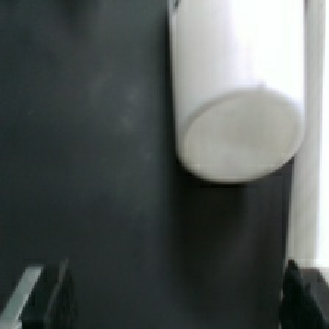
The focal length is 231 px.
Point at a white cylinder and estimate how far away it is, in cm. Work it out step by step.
Position in the image: (235, 88)
Opposite edges: (173, 92), (297, 87)
Size in pixels = sqrt((297 - 173)**2 + (92 - 87)**2) = 124 px
Real size ~ 5.4 cm
Depth = focal length * real size / size in pixels = 231 * 5.4 / 124 = 10.1 cm
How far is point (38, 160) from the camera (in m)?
0.14
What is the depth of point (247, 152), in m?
0.12
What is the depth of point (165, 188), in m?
0.14
